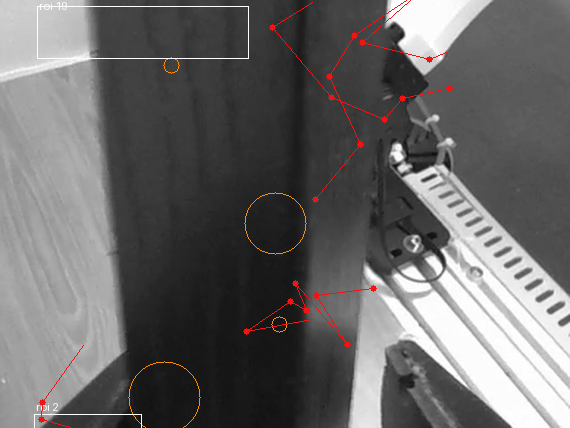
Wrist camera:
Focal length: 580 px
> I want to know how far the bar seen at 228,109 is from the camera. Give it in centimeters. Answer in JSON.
{"answer_cm": 5.0}
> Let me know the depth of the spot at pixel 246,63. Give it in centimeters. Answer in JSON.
{"answer_cm": 4.8}
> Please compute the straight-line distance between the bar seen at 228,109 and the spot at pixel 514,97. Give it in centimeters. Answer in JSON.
{"answer_cm": 60.0}
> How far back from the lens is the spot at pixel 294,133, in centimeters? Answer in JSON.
{"answer_cm": 5.1}
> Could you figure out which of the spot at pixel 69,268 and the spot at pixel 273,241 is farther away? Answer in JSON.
{"answer": "spot at pixel 69,268"}
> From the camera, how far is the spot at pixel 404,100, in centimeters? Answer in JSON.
{"answer_cm": 39.1}
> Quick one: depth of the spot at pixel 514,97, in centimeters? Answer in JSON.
{"answer_cm": 58.9}
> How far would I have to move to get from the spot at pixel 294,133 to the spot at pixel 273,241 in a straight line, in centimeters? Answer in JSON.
{"answer_cm": 1.1}
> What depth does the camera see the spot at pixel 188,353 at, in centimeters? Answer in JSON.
{"answer_cm": 6.5}
